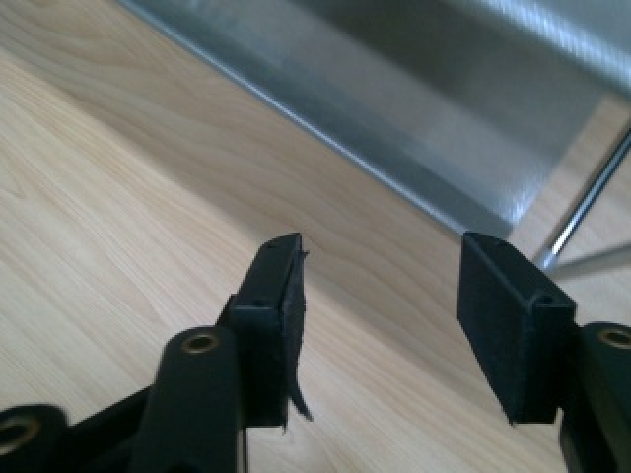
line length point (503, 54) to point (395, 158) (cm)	11.3
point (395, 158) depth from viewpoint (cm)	29.7
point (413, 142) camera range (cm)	29.8
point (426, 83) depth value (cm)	30.5
